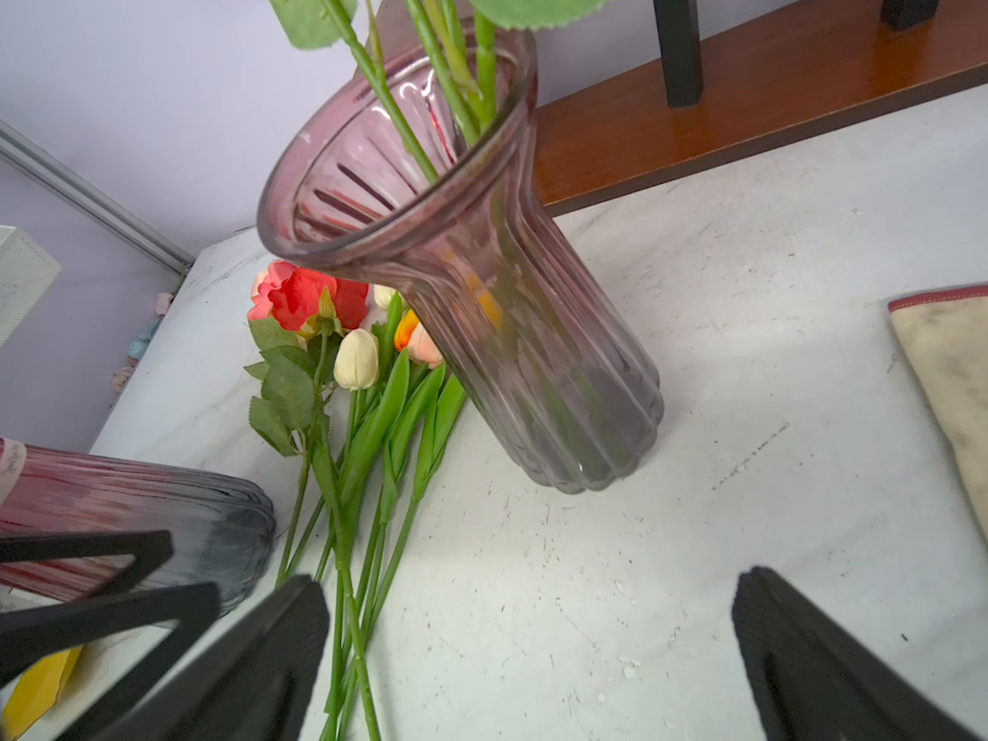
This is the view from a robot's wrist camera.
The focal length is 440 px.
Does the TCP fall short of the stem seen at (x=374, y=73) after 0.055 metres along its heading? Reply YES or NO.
YES.
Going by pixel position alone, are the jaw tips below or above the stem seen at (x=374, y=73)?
Below.
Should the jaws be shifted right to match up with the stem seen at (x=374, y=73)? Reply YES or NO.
NO.
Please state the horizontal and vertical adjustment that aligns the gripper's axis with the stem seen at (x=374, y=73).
Left 0.055 metres, then up 0.099 metres.
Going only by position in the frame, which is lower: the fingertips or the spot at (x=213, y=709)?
The spot at (x=213, y=709).
